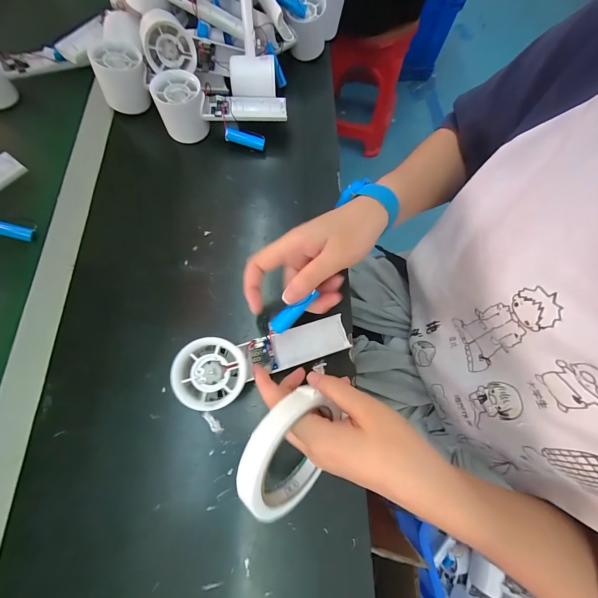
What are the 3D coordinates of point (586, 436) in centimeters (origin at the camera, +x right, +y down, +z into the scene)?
(19.1, 9.1, 18.6)

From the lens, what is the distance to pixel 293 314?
0.778 ft

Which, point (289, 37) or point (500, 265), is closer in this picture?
point (500, 265)

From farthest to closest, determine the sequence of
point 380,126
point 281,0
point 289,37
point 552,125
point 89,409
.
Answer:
point 380,126 > point 281,0 > point 289,37 > point 89,409 > point 552,125

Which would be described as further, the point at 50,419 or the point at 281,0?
the point at 281,0

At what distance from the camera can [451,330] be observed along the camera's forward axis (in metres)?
0.31

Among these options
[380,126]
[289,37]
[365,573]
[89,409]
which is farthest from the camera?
[380,126]

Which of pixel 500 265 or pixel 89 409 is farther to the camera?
pixel 89 409

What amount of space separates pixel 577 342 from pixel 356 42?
1.17 m

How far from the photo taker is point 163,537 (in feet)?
0.78

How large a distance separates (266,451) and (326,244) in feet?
0.50

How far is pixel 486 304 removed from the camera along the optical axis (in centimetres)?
24.1

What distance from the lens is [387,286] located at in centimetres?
44.7

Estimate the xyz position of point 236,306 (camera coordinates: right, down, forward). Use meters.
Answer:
(-0.068, 0.008, 0.304)

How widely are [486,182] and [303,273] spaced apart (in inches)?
6.98

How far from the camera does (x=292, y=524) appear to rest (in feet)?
0.80

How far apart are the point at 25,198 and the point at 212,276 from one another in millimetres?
247

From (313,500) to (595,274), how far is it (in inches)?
10.76

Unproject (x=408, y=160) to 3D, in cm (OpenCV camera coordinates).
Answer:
(12.7, -16.1, 32.5)

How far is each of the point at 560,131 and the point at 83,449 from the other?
45.2cm

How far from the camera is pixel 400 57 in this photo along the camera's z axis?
1012mm

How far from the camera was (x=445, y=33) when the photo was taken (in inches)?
57.06

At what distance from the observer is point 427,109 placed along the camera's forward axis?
1.56 meters
